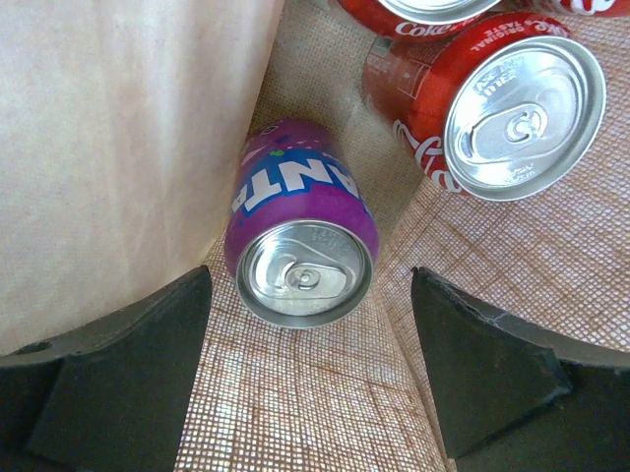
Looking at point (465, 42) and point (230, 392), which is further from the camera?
point (230, 392)

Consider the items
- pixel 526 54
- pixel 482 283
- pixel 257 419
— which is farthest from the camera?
pixel 482 283

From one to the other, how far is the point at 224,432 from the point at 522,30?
0.159m

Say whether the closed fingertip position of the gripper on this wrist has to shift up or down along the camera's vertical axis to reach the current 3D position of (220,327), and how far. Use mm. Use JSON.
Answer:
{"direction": "down", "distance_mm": 23}

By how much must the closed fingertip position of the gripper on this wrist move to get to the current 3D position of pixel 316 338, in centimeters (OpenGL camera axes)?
(0.3, -3.3, -4.0)

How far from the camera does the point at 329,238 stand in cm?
13.6

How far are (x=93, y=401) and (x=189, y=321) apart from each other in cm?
5.4

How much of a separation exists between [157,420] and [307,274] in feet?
0.219

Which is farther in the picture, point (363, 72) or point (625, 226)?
point (363, 72)

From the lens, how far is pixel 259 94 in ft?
0.692

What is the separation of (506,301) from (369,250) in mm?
85

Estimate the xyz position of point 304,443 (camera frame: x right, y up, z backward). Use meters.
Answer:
(-0.004, -0.074, -0.136)

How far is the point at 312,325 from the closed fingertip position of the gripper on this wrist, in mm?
20

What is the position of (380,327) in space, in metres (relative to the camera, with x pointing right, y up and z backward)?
(0.037, -0.051, -0.217)

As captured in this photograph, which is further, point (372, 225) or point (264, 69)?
point (264, 69)

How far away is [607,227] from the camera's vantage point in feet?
0.507

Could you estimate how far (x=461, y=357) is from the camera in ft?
0.327

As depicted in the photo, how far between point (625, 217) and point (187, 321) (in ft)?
0.554

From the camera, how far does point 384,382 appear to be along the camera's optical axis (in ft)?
0.610

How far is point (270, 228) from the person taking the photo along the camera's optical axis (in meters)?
0.133

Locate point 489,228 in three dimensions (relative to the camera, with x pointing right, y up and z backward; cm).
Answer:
(9.2, 0.5, -20.1)

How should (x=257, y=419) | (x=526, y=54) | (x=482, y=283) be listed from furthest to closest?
(x=482, y=283) → (x=257, y=419) → (x=526, y=54)

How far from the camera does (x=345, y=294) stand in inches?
5.94

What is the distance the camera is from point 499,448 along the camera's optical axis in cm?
8.1

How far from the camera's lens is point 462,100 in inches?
4.64

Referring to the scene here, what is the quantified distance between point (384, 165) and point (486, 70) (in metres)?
0.132

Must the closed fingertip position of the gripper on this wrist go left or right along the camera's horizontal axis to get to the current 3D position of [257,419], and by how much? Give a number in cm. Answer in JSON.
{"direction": "left", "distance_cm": 1.9}
